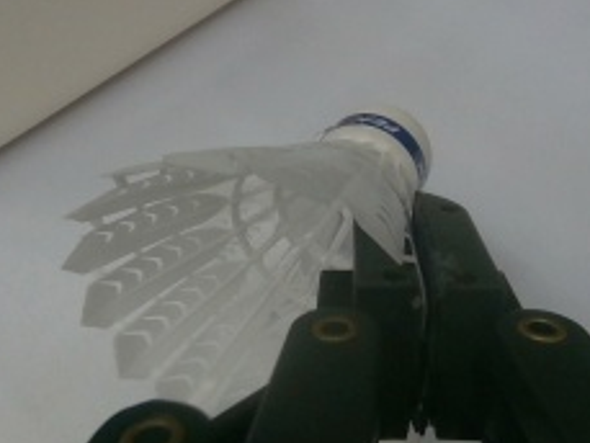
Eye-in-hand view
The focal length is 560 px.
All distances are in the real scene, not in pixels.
how far is it the spot at pixel x=256, y=78 to the spot at pixel x=137, y=428
A rough figure will do.
9 in.
How far off is the spot at pixel x=503, y=39 from whoever took this picture? A rough figure will do.
10 in.
Work out how far the spot at pixel x=50, y=197 is from the spot at pixel x=45, y=52. A rough figure will do.
2 in.
